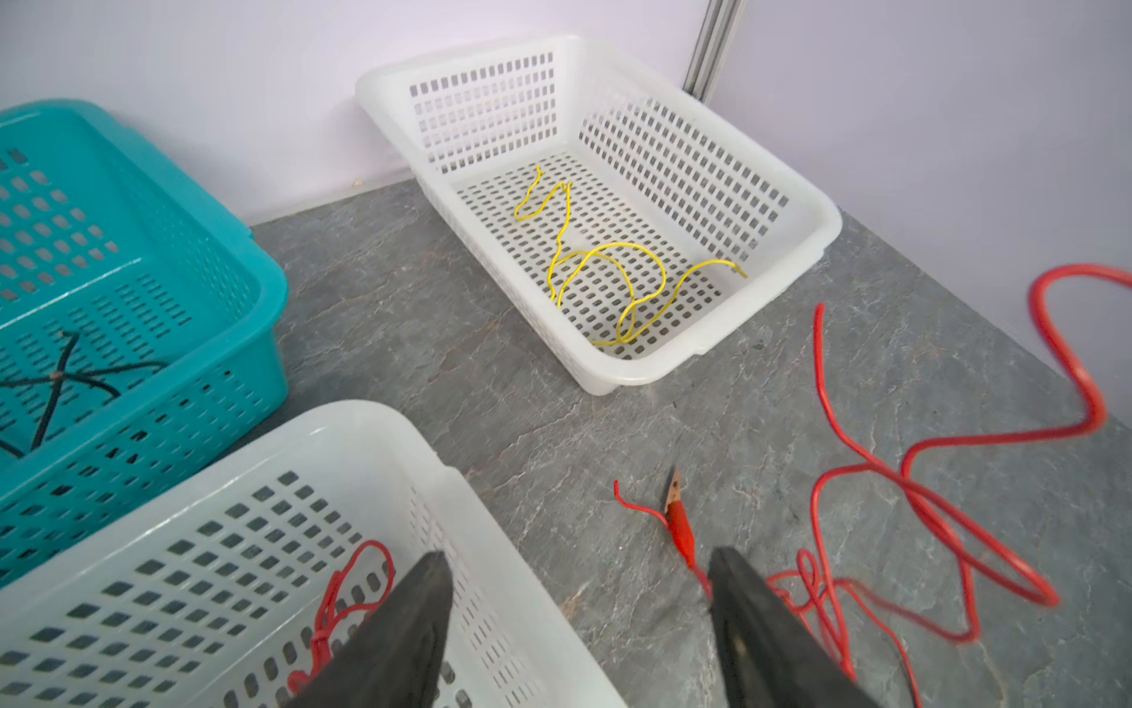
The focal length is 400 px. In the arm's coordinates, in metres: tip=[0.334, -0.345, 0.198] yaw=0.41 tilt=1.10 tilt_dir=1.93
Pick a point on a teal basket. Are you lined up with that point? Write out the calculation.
Teal basket: at (143, 291)
Where the gripper would land, going straight down: (547, 611)
Offset right in the image ≈ -0.326 m
Offset up in the image ≈ 0.211 m
Image right, in the arm's axes = (cos(yaw), sin(yaw)) = (cos(0.41), sin(0.41)) = (0.917, 0.399)
Image up, in the arm's axes = (-sin(yaw), cos(yaw)) = (-0.399, 0.917)
Move = offset right * image right + offset up * image up = -0.326 * (0.917, 0.399) + 0.211 * (-0.399, 0.917) = (-0.383, 0.063) m
New position = tip + move = (0.334, -0.345) + (-0.383, 0.063) = (-0.049, -0.282) m
Length of the move = sqrt((-0.383)^2 + 0.063^2) = 0.388 m
Lined up (within 0.02 m)? 0.388 >= 0.02, so no
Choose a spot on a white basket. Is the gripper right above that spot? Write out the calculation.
White basket: at (481, 111)
Where the gripper would land, going straight down: (547, 611)
Offset right in the image ≈ -0.080 m
Offset up in the image ≈ 0.409 m
Image right, in the arm's axes = (cos(yaw), sin(yaw)) = (cos(0.41), sin(0.41)) = (0.917, 0.399)
Image up, in the arm's axes = (-sin(yaw), cos(yaw)) = (-0.399, 0.917)
Move = offset right * image right + offset up * image up = -0.080 * (0.917, 0.399) + 0.409 * (-0.399, 0.917) = (-0.237, 0.343) m
New position = tip + move = (0.334, -0.345) + (-0.237, 0.343) = (0.097, -0.002) m
Length of the move = sqrt((-0.237)^2 + 0.343^2) = 0.417 m
Lined up (within 0.02 m)? 0.417 >= 0.02, so no
